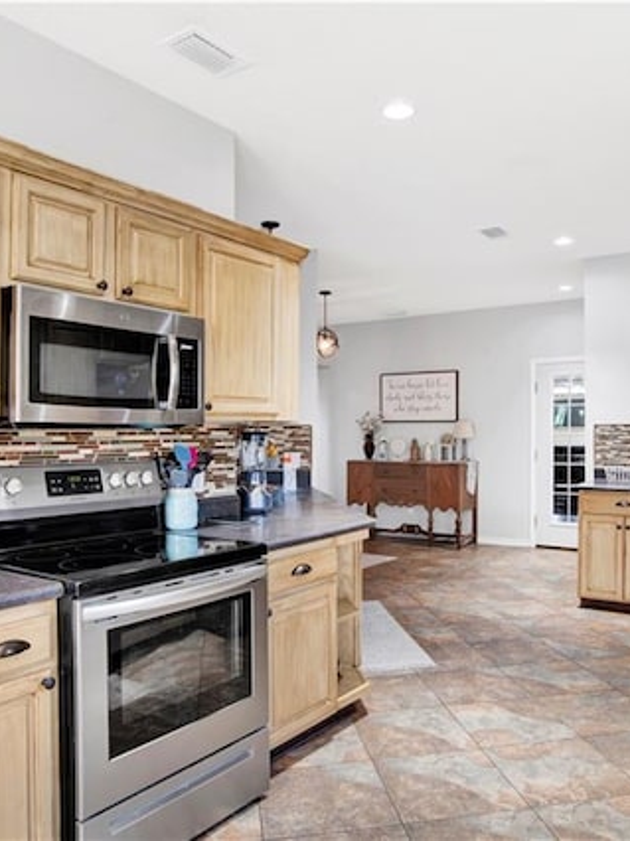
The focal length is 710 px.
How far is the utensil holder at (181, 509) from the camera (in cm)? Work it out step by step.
Opposite edges: (181, 487), (181, 531)
Real size ≈ 17.3 cm
Apparent size = 531 - 487 = 44 px
Depth = focal length · real size / apparent size = 710 · 17.3 / 44 = 279.2 cm
